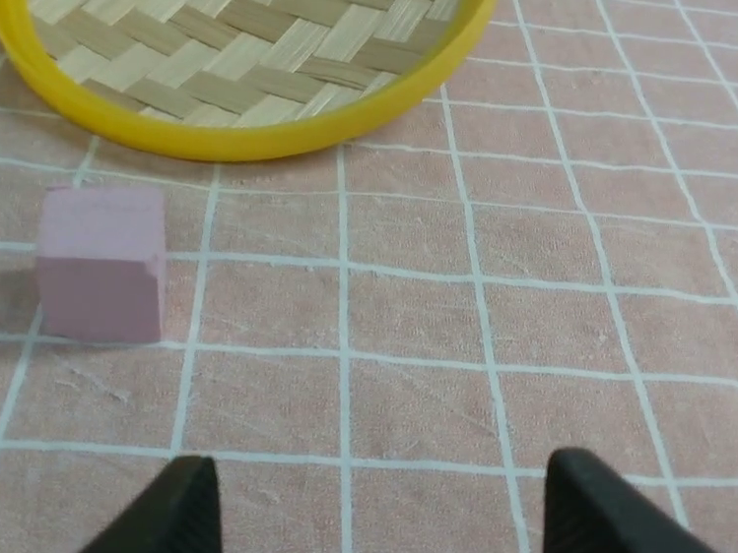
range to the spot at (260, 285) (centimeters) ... 30.1
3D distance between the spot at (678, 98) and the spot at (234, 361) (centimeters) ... 26.9
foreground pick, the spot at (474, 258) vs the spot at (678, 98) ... spot at (474, 258)
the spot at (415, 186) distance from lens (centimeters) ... 35.4
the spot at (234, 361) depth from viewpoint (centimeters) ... 27.6
